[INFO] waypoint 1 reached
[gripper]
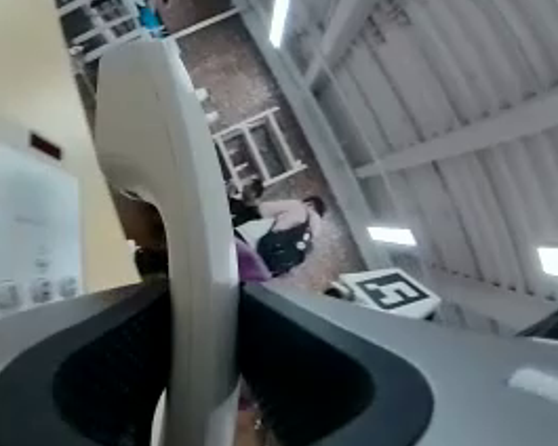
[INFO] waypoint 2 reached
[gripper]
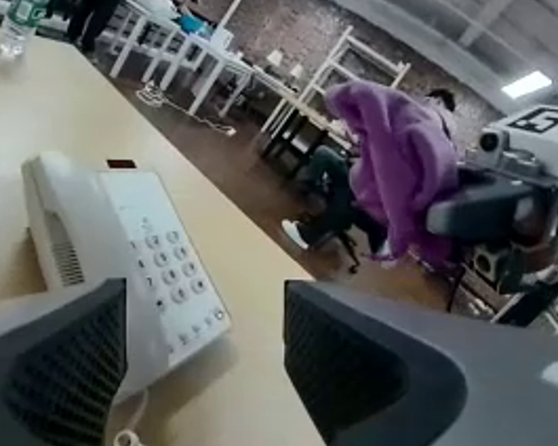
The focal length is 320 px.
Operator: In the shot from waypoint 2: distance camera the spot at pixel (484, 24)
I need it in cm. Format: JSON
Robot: {"answer_cm": 285}
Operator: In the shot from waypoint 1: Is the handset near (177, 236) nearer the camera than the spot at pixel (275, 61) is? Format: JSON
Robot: {"answer": true}
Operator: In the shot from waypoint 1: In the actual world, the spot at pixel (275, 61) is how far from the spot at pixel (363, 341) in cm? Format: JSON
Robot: {"answer_cm": 499}
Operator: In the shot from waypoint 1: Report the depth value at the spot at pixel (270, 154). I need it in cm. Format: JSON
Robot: {"answer_cm": 468}
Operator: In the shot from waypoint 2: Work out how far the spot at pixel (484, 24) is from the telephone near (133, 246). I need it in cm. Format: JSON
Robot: {"answer_cm": 410}
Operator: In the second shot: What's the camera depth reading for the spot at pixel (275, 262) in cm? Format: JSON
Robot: {"answer_cm": 52}
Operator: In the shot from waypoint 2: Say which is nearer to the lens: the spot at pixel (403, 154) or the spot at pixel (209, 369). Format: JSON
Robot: {"answer": "spot at pixel (403, 154)"}
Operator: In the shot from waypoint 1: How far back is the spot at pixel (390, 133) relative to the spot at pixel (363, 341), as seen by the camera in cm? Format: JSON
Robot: {"answer_cm": 372}
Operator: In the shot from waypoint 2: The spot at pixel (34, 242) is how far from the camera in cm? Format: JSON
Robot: {"answer_cm": 23}
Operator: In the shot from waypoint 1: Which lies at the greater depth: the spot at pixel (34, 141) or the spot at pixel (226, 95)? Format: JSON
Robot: {"answer": "spot at pixel (226, 95)"}
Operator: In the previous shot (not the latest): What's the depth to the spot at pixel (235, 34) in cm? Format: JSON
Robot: {"answer_cm": 423}
